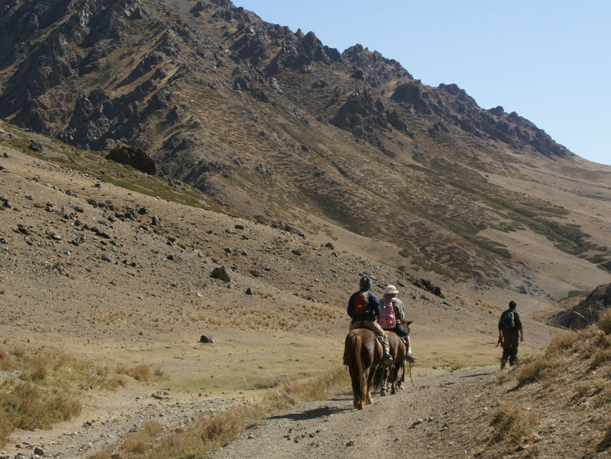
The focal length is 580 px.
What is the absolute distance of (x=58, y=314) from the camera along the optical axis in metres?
34.5

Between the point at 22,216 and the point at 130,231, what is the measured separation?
32.6ft

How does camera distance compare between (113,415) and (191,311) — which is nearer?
(113,415)

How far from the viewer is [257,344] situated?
3908 cm

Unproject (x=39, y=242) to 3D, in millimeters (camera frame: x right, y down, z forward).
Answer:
(-19243, 911, 42614)

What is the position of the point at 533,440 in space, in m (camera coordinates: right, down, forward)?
(3.23, 2.97, 8.08)

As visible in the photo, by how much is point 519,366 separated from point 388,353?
322cm

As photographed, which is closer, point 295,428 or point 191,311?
point 295,428

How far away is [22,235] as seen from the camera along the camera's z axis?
42.3m

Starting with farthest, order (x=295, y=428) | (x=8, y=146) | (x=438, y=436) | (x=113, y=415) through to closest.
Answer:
1. (x=8, y=146)
2. (x=113, y=415)
3. (x=295, y=428)
4. (x=438, y=436)

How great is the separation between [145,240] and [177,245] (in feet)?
12.4

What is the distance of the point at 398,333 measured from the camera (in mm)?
15771

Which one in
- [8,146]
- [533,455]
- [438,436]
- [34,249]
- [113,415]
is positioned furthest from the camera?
[8,146]

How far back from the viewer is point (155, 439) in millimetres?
13684

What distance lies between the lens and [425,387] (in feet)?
53.2

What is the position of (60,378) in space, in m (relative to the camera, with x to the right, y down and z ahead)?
(-8.23, 4.99, 19.83)

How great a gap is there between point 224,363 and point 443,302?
47.0 m

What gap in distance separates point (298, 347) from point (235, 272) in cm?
1809

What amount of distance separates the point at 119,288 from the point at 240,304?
35.4 feet

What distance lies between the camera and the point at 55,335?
100 ft

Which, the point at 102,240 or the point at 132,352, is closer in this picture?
the point at 132,352

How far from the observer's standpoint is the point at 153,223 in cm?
5944

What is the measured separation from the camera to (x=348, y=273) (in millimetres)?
67504
